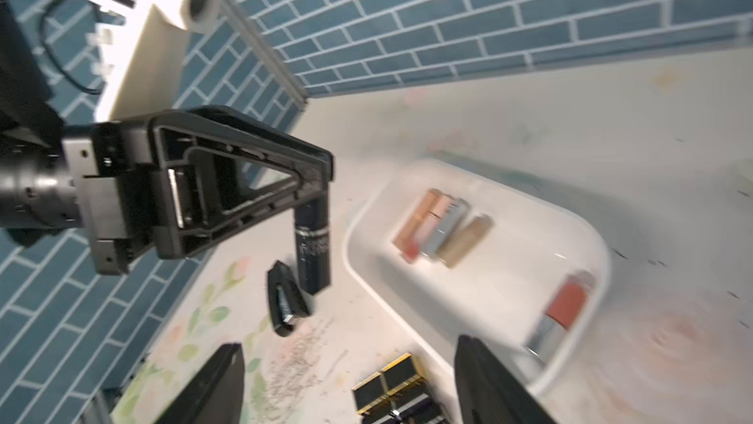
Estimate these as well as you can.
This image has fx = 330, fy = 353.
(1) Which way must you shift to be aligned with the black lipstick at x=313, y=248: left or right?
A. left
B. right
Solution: A. left
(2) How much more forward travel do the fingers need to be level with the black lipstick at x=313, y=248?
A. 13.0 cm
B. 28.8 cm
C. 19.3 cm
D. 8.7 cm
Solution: D. 8.7 cm
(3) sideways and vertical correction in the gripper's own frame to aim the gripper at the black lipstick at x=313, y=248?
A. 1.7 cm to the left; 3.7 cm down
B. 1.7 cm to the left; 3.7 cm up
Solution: A. 1.7 cm to the left; 3.7 cm down
